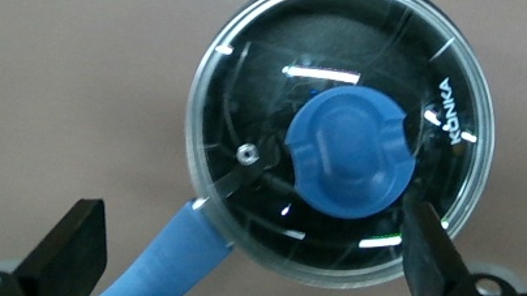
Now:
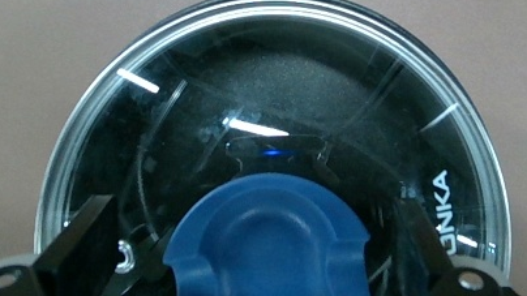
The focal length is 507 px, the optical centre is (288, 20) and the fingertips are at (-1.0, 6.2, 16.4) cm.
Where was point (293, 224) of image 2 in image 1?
[358, 114]
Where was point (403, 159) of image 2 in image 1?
[418, 73]
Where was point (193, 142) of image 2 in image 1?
[282, 78]
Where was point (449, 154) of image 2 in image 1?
[448, 68]
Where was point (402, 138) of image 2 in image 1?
[416, 62]
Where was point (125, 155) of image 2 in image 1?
[236, 94]
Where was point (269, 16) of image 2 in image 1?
out of view
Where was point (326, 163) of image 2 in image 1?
[367, 82]
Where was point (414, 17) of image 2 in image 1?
out of view
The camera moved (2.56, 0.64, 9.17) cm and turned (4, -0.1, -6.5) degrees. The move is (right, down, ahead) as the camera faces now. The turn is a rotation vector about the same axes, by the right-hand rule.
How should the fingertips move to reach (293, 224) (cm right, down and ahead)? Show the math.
Same point in image 1: (358, 114)
Lens distortion: small
Corrected for the turn = (358, 114) rotated by (-4, 0.1, 6.5) degrees = (347, 159)
Shift in y = 159 − 224 = -65 px
Pixels from centre = 159 − 20 = 139 px
Depth = (focal length × move down − pixels from centre × move ahead) ÷ shift = (507 × 0.64 − 139 × 9.17) ÷ (-65) = (324.48 − 1274.63) ÷ (-65) = -950.15 ÷ (-65) = 14.6 cm
Right of the camera = (x − centre x) × depth ÷ focal length = (293 − 288) × 14.6 ÷ 507 = 0.1 cm
Down from the camera = (y − centre y) × depth ÷ focal length = (224 − 20) × 14.6 ÷ 507 = 5.9 cm
Offset = (right, down, depth) − fingertips = (0.1, 5.9, 14.6) − (-1.0, 6.2, 16.4) = (1.1, -0.3, -1.8) cm
If I closed now, would that point be between the fingertips? yes
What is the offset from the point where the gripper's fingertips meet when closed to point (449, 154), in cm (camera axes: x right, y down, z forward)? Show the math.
Same point in image 1: (448, 68)
Lens distortion: small
Corrected for the turn = (448, 68) rotated by (-4, 0.1, 6.5) degrees = (442, 122)
Shift in y = 122 − 154 = -32 px
Pixels from centre = 122 − 20 = 102 px
Depth = (focal length × move down − pixels from centre × move ahead) ÷ shift = (507 × 0.64 − 102 × 9.17) ÷ (-32) = (324.48 − 935.34) ÷ (-32) = -610.86 ÷ (-32) = 19.1 cm
Right of the camera = (x − centre x) × depth ÷ focal length = (449 − 288) × 19.1 ÷ 507 = 6.1 cm
Down from the camera = (y − centre y) × depth ÷ focal length = (154 − 20) × 19.1 ÷ 507 = 5.0 cm
Offset = (right, down, depth) − fingertips = (6.1, 5.0, 19.1) − (-1.0, 6.2, 16.4) = (7.1, -1.2, 2.7) cm
If I closed now, would that point be between the fingertips? no
